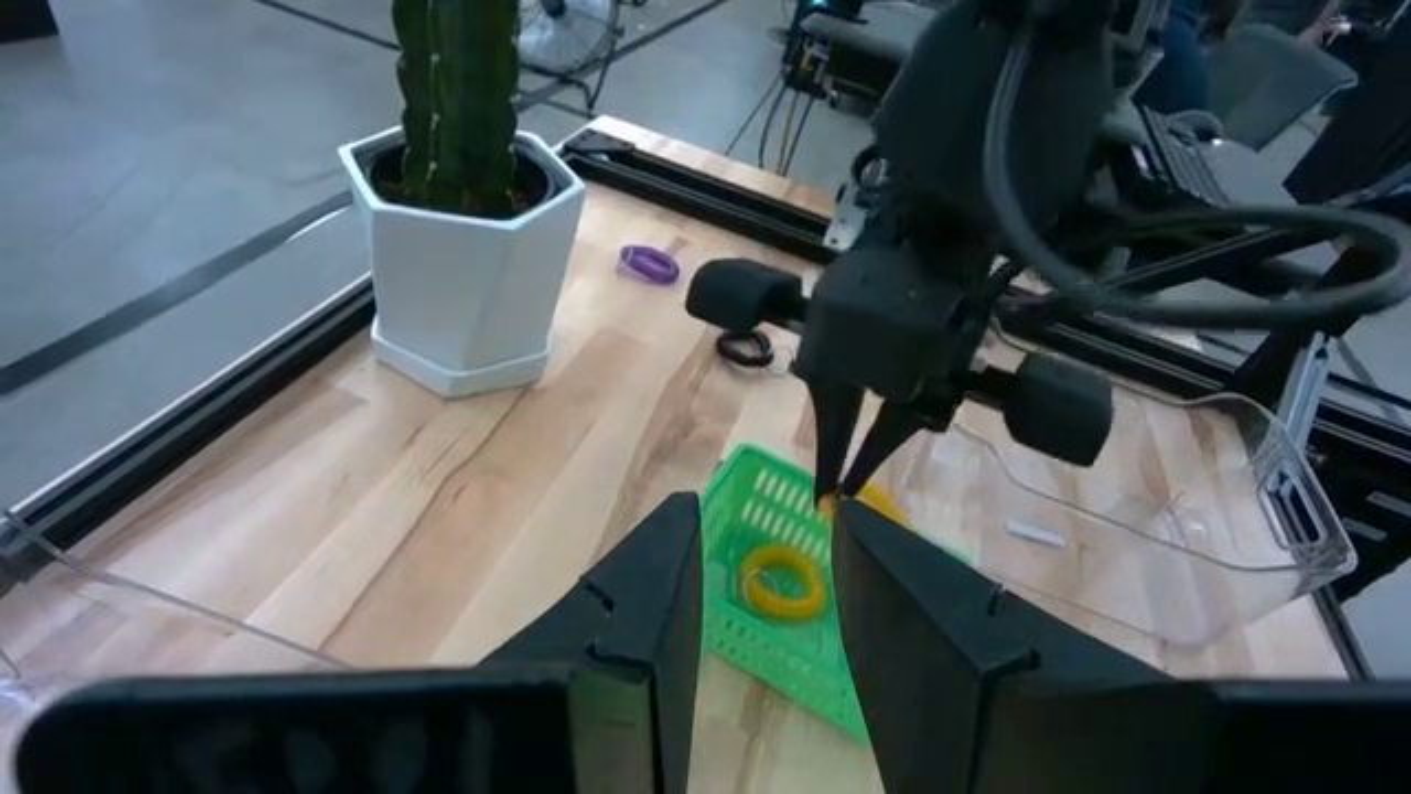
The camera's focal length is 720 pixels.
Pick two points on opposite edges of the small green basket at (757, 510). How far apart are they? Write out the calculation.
Actual size ~ 14.5 cm
Opposite edges: (742, 446), (787, 695)
Apparent size = sqrt((787 - 742)**2 + (695 - 446)**2) = 253 px
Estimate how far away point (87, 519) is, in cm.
36.0
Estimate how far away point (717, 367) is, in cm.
59.5
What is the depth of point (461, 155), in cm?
40.8
